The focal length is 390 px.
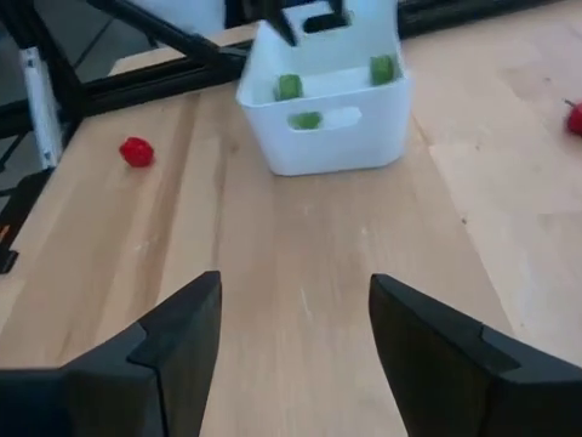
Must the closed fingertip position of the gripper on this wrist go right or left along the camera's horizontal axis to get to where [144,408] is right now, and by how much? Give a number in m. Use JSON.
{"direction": "left", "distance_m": 0.022}

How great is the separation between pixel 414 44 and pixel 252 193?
0.972 ft

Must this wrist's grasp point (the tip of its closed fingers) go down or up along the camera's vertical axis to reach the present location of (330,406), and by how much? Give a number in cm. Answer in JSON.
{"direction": "down", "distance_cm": 8.8}

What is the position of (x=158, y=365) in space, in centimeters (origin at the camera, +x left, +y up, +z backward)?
(2.0, -2.2, -5.7)

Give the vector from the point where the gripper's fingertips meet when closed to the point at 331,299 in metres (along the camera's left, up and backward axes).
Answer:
(-0.025, -0.036, -0.163)

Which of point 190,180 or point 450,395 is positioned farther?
point 190,180

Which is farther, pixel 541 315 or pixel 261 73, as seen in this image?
pixel 261 73

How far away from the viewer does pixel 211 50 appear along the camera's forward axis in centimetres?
50.1

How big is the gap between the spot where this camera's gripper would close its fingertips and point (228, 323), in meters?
0.179

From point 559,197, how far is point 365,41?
0.252 m

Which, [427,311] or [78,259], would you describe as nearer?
[427,311]

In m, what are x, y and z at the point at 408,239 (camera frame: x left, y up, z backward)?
(-0.085, -0.016, -0.293)

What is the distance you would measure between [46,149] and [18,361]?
297 mm

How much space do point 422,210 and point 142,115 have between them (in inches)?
15.42

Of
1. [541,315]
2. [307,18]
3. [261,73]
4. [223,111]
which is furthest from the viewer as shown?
[223,111]

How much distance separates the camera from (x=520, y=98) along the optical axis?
37.7cm

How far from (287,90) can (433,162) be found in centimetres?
17.5

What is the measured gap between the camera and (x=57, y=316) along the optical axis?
30.8cm

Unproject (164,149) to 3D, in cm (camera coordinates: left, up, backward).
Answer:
(14.9, 8.0, -44.8)

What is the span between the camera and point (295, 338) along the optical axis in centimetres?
25.7

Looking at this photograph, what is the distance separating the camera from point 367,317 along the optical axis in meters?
0.258

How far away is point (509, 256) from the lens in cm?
26.8

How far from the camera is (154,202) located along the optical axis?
1.261 ft

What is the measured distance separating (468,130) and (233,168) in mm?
222

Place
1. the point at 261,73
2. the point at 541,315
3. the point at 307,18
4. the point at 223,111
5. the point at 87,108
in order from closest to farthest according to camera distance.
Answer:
the point at 541,315, the point at 261,73, the point at 307,18, the point at 223,111, the point at 87,108

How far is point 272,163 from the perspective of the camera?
1.161 feet

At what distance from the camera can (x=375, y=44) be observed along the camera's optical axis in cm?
43.0
